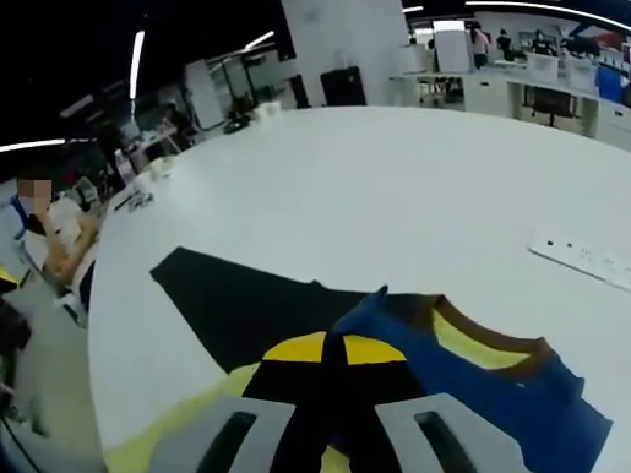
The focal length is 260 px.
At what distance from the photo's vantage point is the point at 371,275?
0.975 feet

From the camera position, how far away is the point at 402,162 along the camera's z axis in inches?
19.81

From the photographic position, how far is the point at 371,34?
6.714ft

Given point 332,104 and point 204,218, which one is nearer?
point 204,218

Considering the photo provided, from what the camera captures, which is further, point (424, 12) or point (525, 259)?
point (424, 12)

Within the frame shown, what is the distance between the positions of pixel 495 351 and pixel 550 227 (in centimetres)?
21.8

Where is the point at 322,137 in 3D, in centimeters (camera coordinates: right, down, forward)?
(2.0, -30.4, 76.2)

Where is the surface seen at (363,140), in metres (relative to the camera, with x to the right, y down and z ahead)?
(0.127, -0.260, 0.659)

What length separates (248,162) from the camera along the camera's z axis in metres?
0.77

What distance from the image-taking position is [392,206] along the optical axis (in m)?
0.39

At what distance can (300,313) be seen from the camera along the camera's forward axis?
11.06 inches

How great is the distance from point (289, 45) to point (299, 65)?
0.31 metres

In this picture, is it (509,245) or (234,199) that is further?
(234,199)

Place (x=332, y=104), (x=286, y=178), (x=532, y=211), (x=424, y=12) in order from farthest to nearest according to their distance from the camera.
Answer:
(x=424, y=12)
(x=332, y=104)
(x=286, y=178)
(x=532, y=211)

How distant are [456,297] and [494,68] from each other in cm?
283.9

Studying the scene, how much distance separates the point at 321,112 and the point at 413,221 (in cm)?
94.2

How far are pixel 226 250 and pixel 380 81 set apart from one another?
2.66 meters

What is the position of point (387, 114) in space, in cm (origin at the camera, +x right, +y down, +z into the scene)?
(25.3, -43.4, 82.5)

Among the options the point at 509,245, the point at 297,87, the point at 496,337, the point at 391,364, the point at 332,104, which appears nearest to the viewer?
the point at 391,364

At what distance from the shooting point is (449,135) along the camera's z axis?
56.3cm

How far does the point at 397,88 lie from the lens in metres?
2.48

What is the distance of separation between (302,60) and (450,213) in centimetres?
314.8

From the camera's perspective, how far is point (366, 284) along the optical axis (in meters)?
0.29
